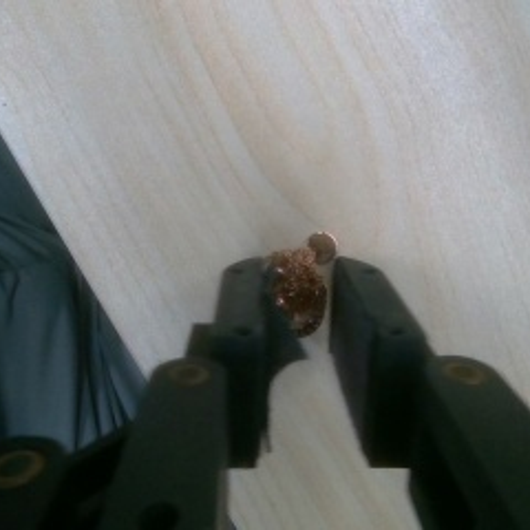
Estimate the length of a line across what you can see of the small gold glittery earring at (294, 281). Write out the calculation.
Actual size ≈ 1.0 cm
Opposite edges: (273, 277), (325, 287)
Size in the image = √((325 - 273)² + (287 - 277)²) = 53 px
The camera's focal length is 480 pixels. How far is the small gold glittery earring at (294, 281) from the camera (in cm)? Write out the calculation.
Distance from the camera = focal length · actual size / size in the image = 480 · 1.0 / 53 = 9.1 cm
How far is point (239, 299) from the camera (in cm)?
8.1
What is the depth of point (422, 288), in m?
0.11
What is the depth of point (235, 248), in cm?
11.1
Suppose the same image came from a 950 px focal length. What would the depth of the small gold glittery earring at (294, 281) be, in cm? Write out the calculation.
Distance from the camera = focal length · actual size / size in the image = 950 · 1.0 / 53 = 17.9 cm
